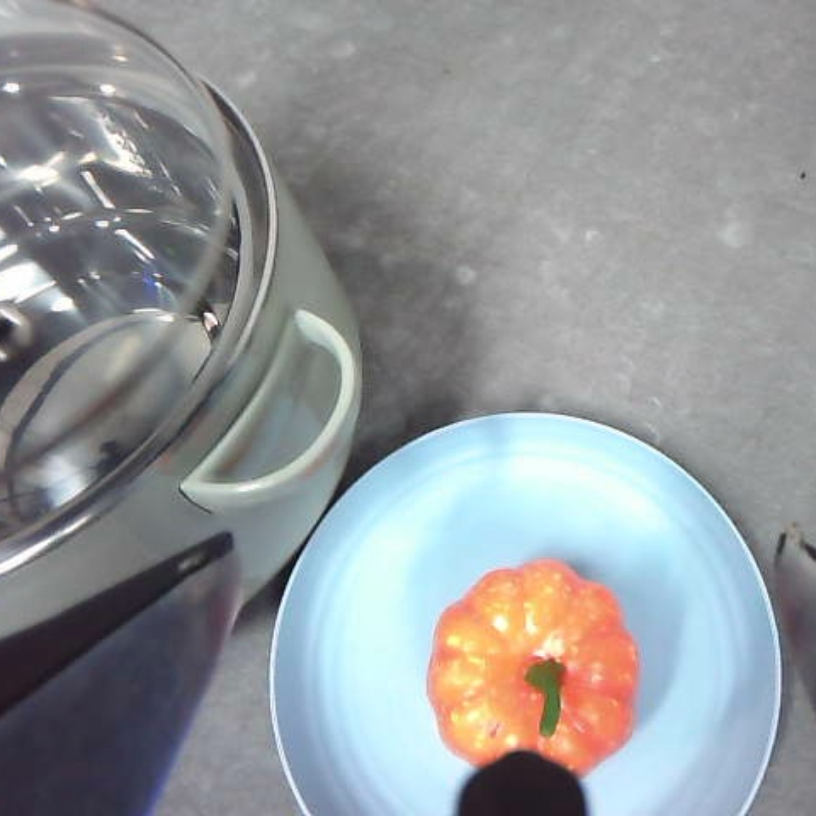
the pumpkin near column 534, row 668 measured width: 0.074 m
greater camera distance (the pumpkin near column 534, row 668, the plate near column 379, row 580): The plate
